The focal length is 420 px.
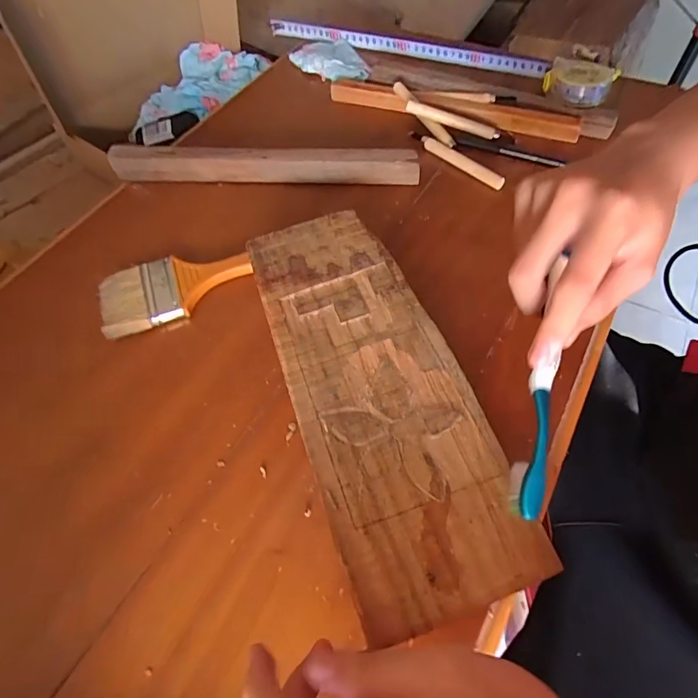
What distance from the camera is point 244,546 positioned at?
0.906 ft

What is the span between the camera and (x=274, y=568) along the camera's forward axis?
26.8 cm

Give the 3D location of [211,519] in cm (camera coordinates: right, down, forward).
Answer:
(-9.1, 11.5, 28.9)

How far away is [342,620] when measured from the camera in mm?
247

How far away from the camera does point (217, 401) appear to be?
0.337m

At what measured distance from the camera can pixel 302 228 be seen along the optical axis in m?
0.370

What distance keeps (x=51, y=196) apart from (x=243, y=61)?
373mm

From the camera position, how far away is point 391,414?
0.271 m

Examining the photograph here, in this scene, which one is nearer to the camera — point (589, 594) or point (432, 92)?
point (589, 594)

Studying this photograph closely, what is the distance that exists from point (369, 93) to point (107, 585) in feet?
1.782

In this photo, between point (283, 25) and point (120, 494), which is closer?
point (120, 494)

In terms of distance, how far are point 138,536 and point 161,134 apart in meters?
0.651

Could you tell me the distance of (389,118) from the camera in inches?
20.10

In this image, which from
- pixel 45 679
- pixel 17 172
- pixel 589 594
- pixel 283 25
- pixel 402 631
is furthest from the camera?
pixel 17 172

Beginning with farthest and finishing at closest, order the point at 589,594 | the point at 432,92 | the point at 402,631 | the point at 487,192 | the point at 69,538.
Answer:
the point at 432,92 → the point at 487,192 → the point at 589,594 → the point at 69,538 → the point at 402,631

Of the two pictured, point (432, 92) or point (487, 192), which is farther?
point (432, 92)

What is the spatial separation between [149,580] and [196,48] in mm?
859

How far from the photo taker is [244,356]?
1.163 feet

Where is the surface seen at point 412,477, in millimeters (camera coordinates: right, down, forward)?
(39, 77, 249)

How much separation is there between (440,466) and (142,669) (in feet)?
0.680

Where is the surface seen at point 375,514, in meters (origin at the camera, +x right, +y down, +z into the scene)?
(0.016, 0.096, 0.239)

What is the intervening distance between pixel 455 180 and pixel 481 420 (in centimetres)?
28.6

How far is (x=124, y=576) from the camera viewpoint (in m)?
0.276
